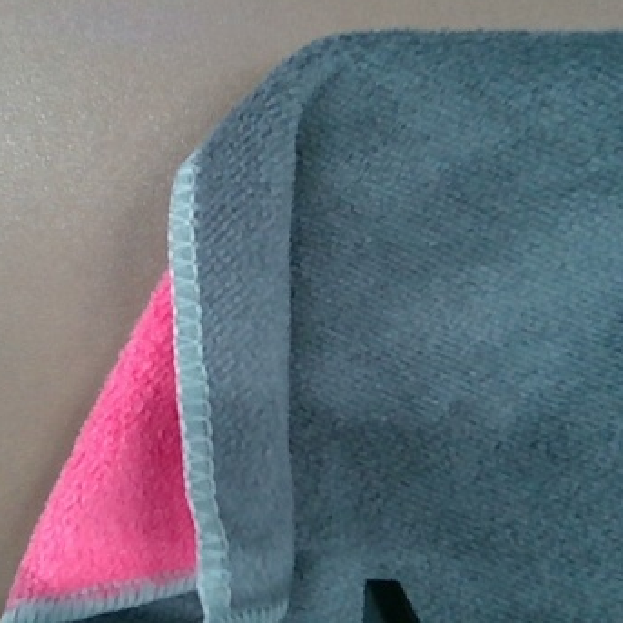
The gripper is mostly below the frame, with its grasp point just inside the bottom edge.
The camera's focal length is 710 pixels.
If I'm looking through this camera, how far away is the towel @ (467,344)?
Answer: around 166 mm
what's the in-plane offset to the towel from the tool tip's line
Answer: right 68 mm and up 60 mm
